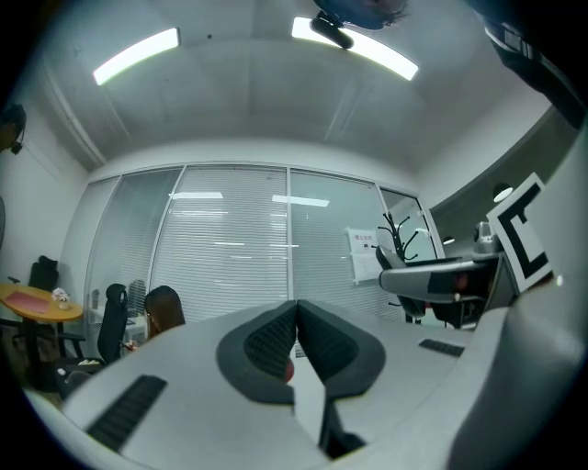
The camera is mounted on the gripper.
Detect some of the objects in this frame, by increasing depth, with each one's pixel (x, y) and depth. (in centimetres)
1. white paper notice: [366, 264]; 107.7 cm
2. white ceiling light: [321, 203]; 123.0 cm

